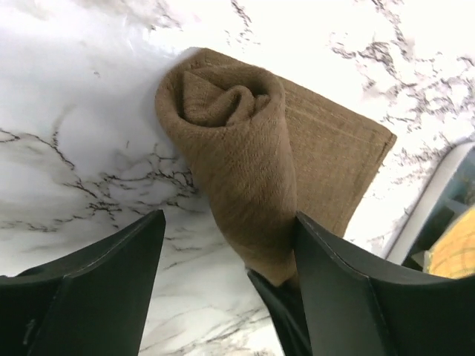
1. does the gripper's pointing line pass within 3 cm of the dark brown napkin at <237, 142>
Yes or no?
no
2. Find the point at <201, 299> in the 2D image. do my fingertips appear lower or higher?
higher
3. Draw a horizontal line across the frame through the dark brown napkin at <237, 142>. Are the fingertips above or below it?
below
